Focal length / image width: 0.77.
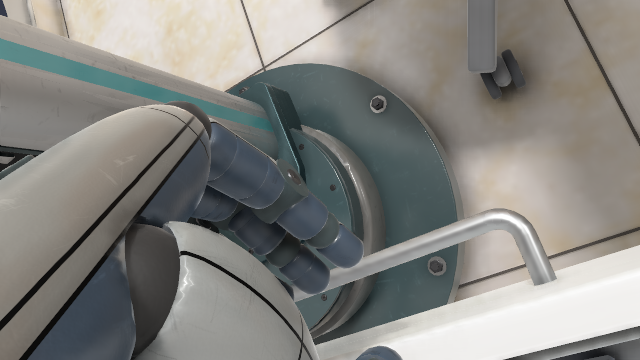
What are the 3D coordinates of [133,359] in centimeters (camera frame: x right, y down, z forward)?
(-3.0, 2.9, 7.9)

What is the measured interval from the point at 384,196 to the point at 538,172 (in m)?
0.21

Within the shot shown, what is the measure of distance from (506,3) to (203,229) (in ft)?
2.36

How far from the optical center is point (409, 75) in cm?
76.0

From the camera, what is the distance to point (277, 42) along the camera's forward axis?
880 millimetres

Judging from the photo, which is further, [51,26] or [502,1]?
[51,26]

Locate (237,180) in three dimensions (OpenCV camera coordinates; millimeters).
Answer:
(-24, 0, 144)

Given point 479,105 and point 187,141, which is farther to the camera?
point 479,105

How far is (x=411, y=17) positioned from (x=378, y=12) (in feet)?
0.19

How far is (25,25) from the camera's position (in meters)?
0.41

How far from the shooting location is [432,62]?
74.4 centimetres

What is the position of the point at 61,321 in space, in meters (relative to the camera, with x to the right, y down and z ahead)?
(-0.032, 0.017, 0.062)

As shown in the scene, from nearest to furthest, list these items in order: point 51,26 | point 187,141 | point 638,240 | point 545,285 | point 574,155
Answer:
point 187,141, point 545,285, point 638,240, point 574,155, point 51,26

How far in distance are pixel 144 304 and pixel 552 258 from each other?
2.192 feet

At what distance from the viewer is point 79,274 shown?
67mm

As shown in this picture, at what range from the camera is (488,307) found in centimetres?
20.0

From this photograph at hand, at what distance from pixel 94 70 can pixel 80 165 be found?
0.40 metres

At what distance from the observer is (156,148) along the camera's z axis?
0.10 metres

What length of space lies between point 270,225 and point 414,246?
0.10 m

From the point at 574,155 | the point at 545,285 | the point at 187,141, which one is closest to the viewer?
the point at 187,141

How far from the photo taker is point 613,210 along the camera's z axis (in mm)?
621

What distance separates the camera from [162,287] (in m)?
0.08

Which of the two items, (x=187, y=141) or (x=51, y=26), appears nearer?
(x=187, y=141)
